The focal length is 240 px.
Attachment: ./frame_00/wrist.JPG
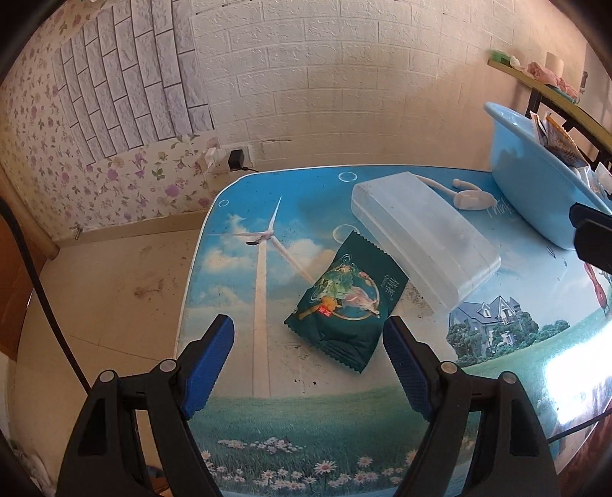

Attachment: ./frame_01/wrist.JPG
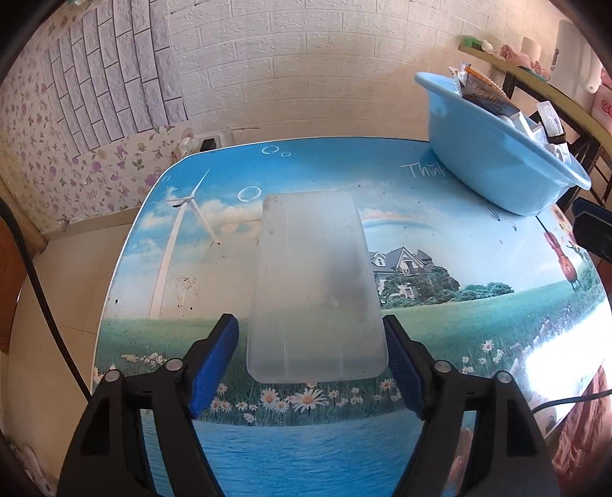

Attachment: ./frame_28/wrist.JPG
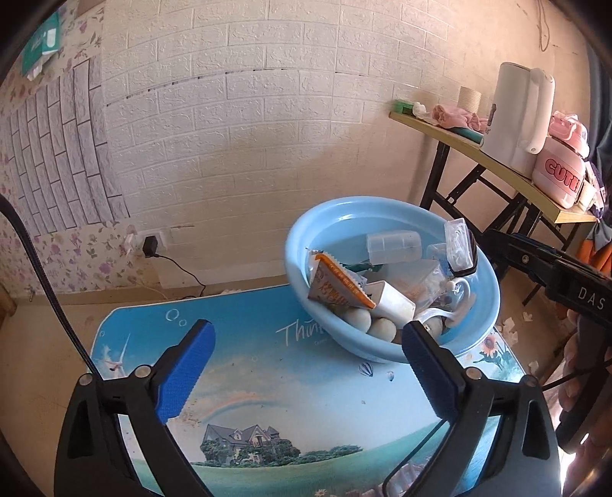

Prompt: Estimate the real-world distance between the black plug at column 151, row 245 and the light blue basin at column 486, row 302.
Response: 0.880 metres

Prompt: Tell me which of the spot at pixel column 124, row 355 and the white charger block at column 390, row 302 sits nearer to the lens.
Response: The white charger block at column 390, row 302

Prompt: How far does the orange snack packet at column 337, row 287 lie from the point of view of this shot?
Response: 0.172 metres

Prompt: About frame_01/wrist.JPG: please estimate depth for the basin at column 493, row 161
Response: 0.145 metres

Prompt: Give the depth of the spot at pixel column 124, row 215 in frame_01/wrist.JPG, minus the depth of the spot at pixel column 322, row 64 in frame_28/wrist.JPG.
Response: 0.419 metres

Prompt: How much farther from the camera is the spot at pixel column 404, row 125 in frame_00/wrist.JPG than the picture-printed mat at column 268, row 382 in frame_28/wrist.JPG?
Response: 0.408 metres

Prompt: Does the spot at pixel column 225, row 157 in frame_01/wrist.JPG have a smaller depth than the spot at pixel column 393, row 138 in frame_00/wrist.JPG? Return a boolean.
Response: True

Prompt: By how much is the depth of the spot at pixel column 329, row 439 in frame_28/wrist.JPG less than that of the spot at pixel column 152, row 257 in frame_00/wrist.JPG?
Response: 0.723 metres

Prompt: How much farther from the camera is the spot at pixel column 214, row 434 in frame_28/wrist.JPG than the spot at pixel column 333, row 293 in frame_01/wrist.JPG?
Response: 0.058 metres

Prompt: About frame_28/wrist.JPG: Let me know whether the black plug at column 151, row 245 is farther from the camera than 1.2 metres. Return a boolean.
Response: False

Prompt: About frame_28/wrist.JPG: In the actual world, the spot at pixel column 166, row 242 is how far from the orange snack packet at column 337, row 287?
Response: 0.785 metres

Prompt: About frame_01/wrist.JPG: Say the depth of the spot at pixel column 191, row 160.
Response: 0.247 metres

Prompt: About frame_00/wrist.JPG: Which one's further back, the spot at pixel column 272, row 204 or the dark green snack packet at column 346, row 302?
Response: The spot at pixel column 272, row 204

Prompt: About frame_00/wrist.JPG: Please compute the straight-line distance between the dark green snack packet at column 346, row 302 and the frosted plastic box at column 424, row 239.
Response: 0.062 metres

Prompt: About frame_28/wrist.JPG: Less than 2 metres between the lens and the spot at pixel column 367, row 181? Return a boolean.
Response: True

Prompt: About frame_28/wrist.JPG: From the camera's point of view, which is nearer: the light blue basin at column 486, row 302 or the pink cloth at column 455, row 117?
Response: The light blue basin

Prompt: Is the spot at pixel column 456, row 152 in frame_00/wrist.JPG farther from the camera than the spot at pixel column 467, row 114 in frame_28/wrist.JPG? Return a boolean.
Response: True

